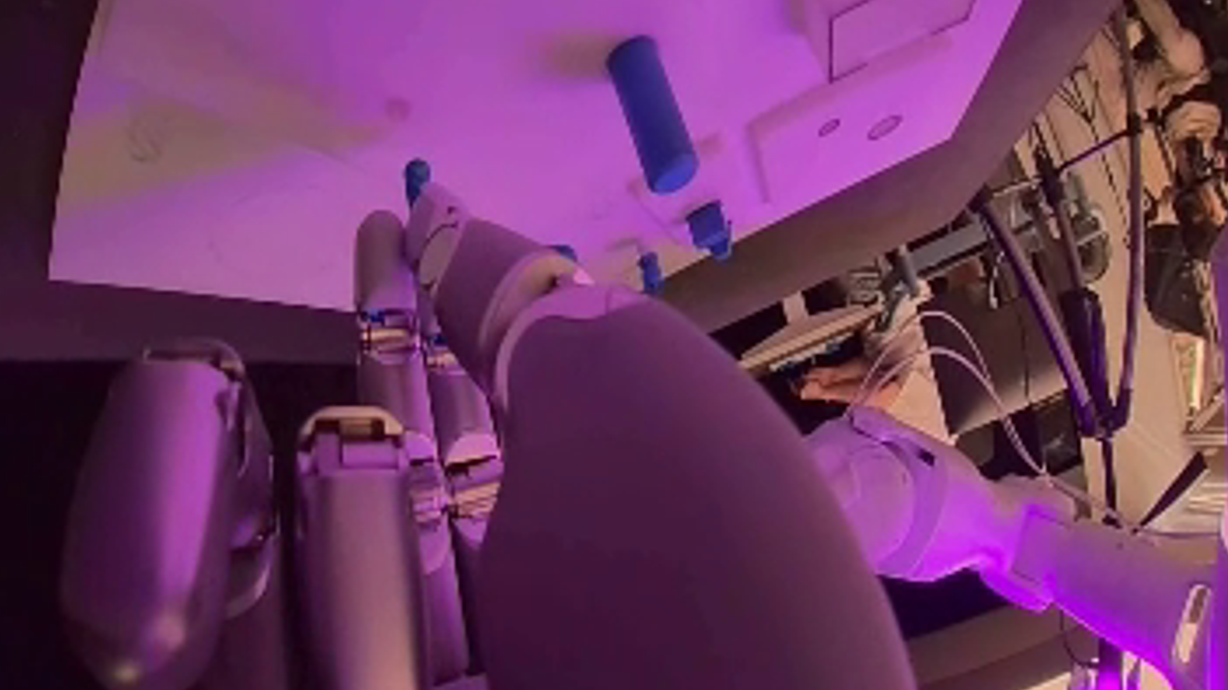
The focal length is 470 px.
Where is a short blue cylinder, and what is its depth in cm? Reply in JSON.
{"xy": [666, 155], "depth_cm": 12.2}
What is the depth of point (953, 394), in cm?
108.1
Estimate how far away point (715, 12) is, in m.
0.135
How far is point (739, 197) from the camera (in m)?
0.272
